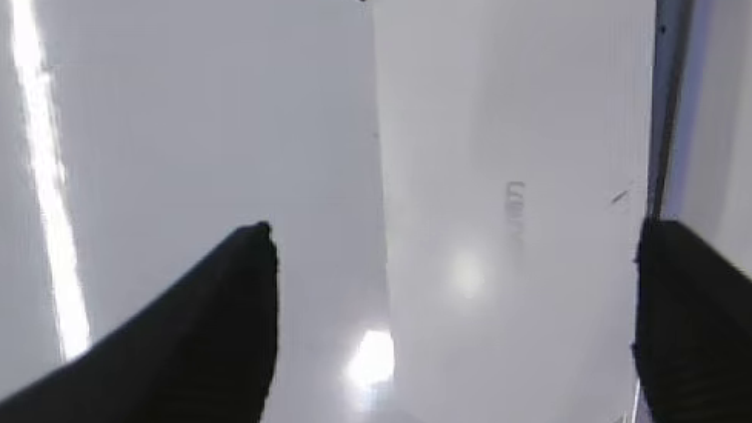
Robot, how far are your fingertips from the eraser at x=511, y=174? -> 60 millimeters
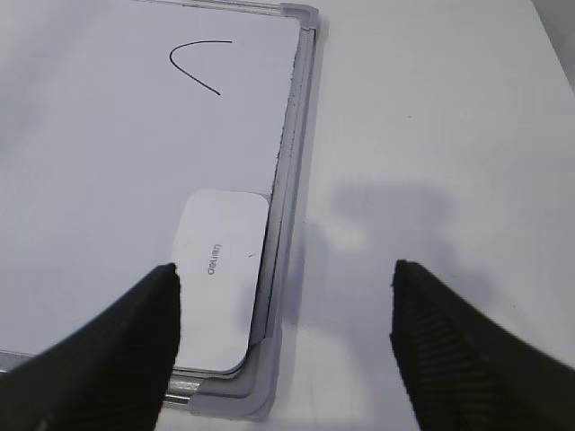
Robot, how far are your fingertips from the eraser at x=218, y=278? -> 173 millimeters
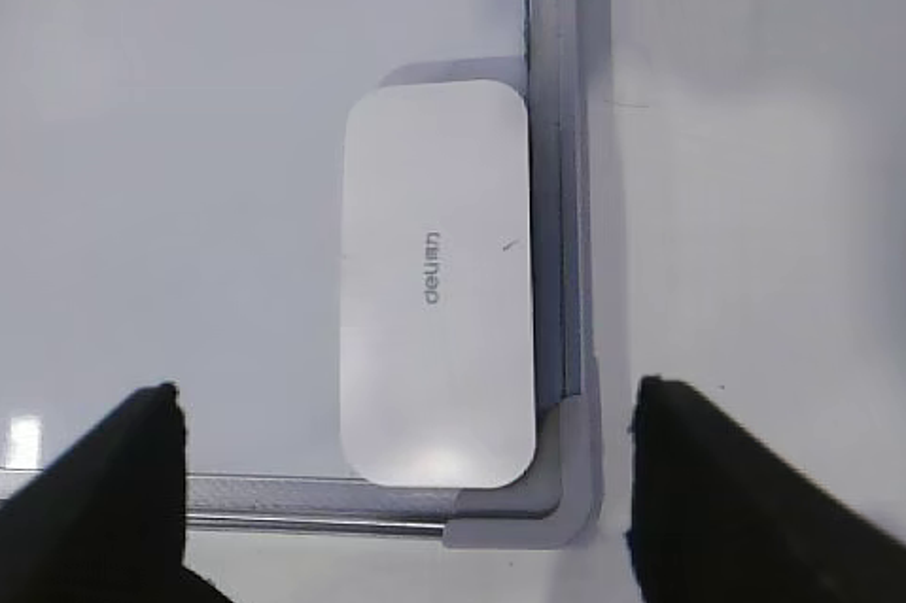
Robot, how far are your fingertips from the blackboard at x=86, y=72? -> 298 millimeters
